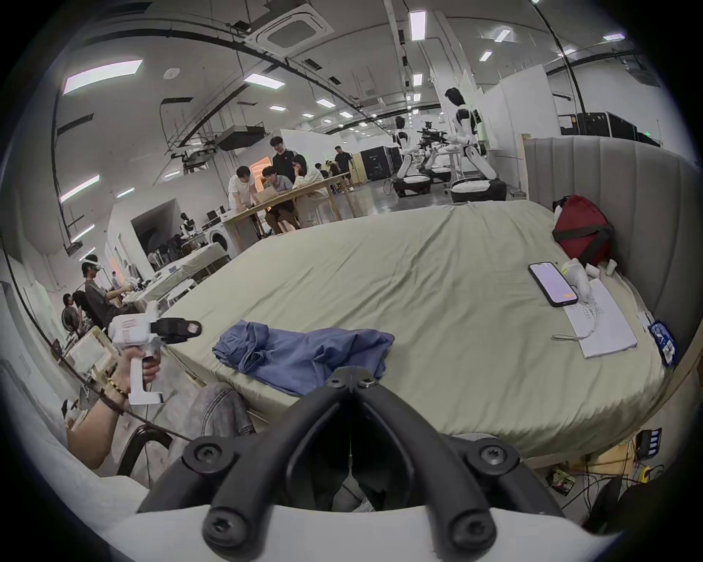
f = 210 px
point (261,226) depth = 3.318 metres
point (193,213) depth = 5.520 metres
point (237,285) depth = 0.875 metres
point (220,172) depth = 6.260 metres
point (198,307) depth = 0.810 metres
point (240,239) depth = 2.786 metres
